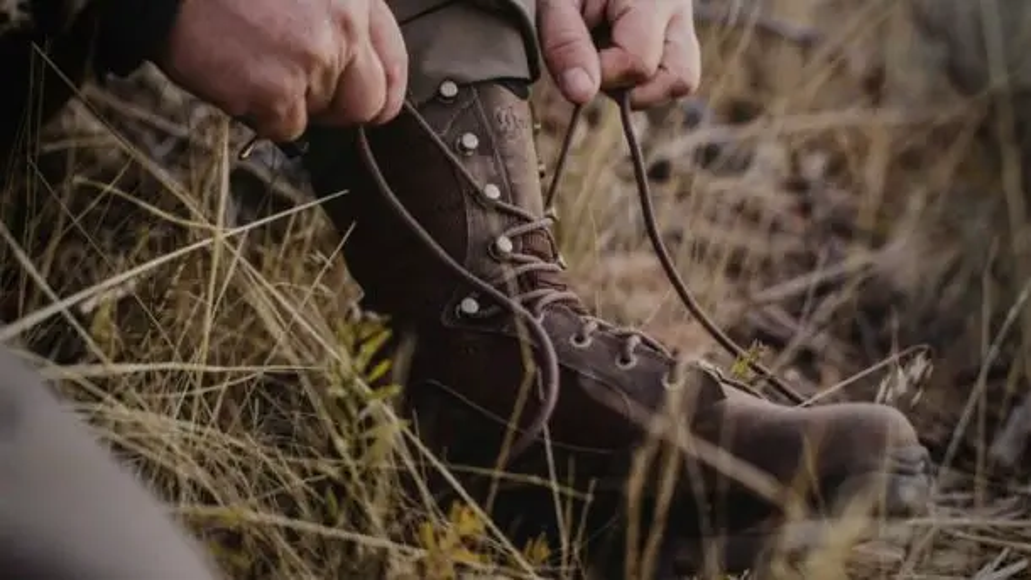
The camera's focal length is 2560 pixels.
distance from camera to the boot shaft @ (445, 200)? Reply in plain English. The distance from the camera to the boot shaft @ (445, 200) is 135.4 centimetres.
